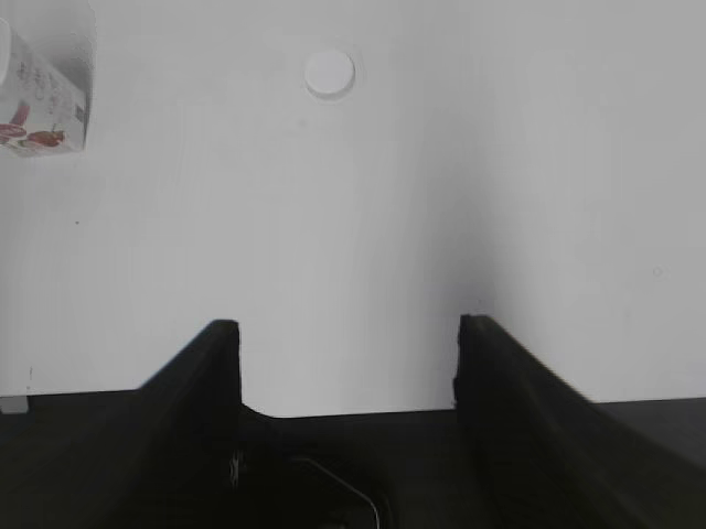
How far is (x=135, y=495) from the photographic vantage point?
6.5cm

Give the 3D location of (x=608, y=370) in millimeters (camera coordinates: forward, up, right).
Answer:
(370, -86, 171)

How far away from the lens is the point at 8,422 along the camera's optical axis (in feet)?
3.104

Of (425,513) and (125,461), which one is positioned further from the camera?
(425,513)

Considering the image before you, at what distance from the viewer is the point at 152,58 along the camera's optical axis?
0.447m

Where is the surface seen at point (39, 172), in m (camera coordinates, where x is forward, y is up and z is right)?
(0.433, 0.057, -0.251)

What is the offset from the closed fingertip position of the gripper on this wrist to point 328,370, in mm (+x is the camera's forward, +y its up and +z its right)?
(263, -64, -18)

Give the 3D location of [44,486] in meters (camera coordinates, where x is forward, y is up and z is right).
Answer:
(0.064, -0.028, -0.036)

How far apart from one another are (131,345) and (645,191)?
0.389 meters

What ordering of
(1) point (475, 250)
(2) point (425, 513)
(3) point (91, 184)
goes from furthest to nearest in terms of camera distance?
1. (2) point (425, 513)
2. (3) point (91, 184)
3. (1) point (475, 250)

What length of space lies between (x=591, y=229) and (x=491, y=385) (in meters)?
0.329

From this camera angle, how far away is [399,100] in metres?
0.423

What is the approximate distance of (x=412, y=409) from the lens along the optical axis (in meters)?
0.374

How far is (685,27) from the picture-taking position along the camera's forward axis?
41.7 centimetres

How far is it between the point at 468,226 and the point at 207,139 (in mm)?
213

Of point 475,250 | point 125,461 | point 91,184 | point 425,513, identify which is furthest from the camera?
point 425,513

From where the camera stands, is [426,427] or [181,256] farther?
[426,427]

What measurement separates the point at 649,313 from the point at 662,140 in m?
0.128

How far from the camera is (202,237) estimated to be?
1.351 ft

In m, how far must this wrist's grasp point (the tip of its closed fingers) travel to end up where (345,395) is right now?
0.270

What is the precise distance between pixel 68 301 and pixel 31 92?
0.496ft

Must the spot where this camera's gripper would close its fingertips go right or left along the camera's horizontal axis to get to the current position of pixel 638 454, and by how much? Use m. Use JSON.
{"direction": "right", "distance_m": 0.037}

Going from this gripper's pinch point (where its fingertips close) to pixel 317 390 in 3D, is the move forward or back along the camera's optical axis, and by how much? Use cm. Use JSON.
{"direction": "forward", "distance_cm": 26.0}

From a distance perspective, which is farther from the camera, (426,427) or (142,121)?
(426,427)

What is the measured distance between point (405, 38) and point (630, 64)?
0.565 ft

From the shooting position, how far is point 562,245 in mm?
390

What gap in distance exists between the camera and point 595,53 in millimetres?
418
